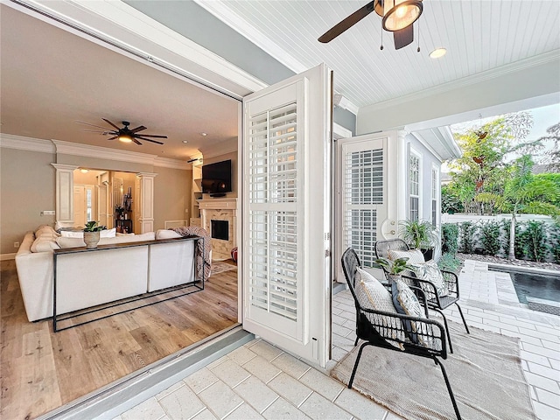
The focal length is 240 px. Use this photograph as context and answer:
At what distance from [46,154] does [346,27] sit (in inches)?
300

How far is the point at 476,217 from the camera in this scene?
687 cm

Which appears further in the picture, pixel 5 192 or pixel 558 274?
pixel 5 192

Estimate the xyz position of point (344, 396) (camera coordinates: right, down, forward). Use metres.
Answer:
(0.44, 1.27, 1.62)

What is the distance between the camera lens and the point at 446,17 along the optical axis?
2049mm

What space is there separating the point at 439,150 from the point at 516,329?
487 centimetres

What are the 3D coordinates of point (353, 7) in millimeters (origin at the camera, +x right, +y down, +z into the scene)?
(606, -1661, 1952)

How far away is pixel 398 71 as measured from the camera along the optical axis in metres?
2.89

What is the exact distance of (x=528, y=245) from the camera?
5785 millimetres

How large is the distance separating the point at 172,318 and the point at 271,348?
1303 mm

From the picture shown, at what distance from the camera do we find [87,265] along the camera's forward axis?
285 centimetres

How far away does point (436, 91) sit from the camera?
10.5ft

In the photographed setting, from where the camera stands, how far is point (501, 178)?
21.7ft

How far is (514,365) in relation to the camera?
190 centimetres

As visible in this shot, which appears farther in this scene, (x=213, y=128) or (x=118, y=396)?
(x=213, y=128)

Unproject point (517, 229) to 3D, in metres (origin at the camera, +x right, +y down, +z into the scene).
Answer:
(5.99, 0.50, 6.00)

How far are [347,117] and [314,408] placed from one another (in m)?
3.61

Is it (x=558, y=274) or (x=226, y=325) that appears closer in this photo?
(x=226, y=325)

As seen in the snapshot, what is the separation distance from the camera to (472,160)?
729cm

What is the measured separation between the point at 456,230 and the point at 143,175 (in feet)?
31.1

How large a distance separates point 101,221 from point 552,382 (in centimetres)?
1297

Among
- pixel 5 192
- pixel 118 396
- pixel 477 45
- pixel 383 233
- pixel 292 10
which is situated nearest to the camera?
pixel 118 396

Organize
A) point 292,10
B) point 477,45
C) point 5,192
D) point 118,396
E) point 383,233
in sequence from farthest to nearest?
point 5,192 > point 383,233 > point 477,45 > point 292,10 > point 118,396
